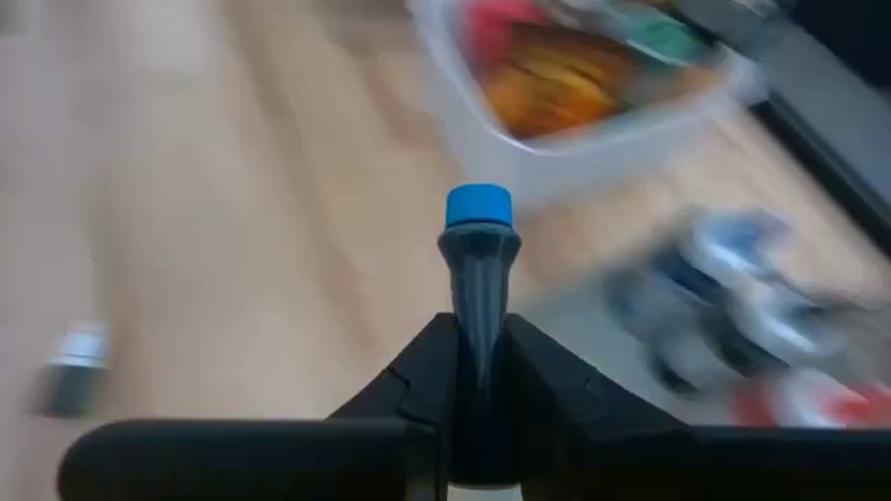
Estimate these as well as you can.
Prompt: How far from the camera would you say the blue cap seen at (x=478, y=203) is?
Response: 10.9cm

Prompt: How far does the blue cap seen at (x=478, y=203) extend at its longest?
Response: 1.5cm

